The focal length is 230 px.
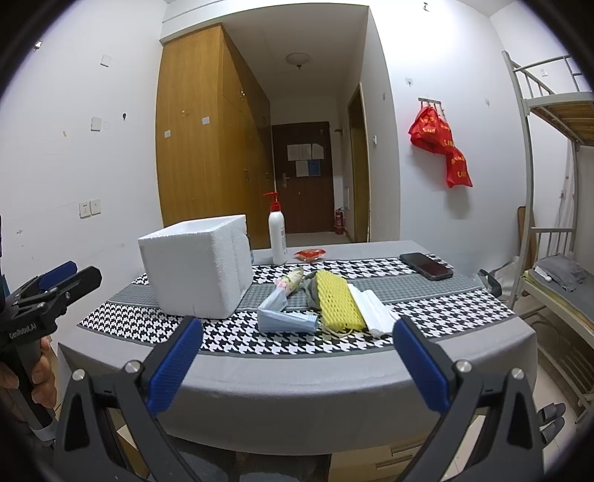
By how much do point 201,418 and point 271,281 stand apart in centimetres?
35.0

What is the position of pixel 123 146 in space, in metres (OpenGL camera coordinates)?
(-1.210, 0.734, -1.100)

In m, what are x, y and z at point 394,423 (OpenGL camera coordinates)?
(0.134, -0.236, -0.225)

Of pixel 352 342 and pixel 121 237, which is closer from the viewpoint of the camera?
pixel 352 342

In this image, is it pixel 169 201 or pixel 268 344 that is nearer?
pixel 268 344

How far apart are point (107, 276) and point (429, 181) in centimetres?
223.5

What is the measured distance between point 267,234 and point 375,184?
1.76 meters

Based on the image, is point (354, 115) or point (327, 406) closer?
point (327, 406)

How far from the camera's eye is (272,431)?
0.781ft

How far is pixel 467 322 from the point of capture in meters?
0.29

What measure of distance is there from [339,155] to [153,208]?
129.13 inches

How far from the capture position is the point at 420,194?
1.41 m

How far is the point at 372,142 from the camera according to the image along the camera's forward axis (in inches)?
74.70

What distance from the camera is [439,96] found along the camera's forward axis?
1152mm

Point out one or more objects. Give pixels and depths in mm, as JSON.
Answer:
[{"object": "white pump bottle", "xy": [277, 234], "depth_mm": 611}, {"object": "black-and-white houndstooth runner", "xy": [230, 336], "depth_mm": 341}, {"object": "white foam box", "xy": [197, 269], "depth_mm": 356}]

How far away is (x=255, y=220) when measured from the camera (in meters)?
2.63

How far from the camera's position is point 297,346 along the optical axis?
31.1 centimetres

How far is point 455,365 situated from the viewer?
0.206 feet
